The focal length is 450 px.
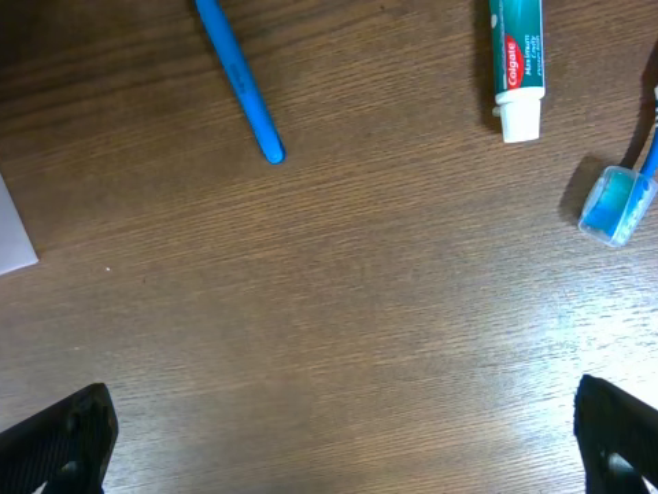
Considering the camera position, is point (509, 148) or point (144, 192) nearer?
point (509, 148)

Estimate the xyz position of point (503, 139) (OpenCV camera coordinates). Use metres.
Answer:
(0.091, -0.056, 0.231)

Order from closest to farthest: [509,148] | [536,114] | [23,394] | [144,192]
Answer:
[536,114] < [509,148] < [144,192] < [23,394]

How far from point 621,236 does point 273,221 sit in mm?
178

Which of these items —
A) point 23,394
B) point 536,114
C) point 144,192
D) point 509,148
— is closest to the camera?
point 536,114

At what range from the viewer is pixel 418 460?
0.27 m

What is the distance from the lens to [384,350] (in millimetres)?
258

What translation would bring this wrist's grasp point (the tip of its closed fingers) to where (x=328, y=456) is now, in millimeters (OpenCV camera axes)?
(0, 94, 179)

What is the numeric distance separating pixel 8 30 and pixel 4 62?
0.02 metres

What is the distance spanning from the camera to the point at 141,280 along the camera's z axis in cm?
26.5

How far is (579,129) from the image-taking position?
22.6 centimetres

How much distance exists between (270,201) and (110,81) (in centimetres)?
11.1

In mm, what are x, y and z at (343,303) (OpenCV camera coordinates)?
(8, 33, 255)

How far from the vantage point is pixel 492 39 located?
21.2 cm

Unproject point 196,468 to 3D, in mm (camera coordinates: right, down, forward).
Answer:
(-85, 142, 284)

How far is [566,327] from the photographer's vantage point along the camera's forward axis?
245 millimetres

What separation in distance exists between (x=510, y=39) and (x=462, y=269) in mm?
116

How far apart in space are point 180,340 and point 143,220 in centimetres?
7.6

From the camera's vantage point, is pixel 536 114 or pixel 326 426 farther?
pixel 326 426

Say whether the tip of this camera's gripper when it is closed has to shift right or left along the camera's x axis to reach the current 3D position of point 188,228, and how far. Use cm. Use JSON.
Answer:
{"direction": "left", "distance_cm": 8.0}

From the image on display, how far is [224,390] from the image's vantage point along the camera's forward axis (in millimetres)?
273

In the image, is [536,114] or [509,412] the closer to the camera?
[536,114]

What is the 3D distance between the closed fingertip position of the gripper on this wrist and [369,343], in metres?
0.17

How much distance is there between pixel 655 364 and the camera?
244 mm

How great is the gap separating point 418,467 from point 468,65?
0.23 metres

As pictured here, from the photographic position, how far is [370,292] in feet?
0.83

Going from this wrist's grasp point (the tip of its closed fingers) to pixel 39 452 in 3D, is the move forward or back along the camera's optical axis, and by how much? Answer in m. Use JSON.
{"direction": "back", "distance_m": 0.029}
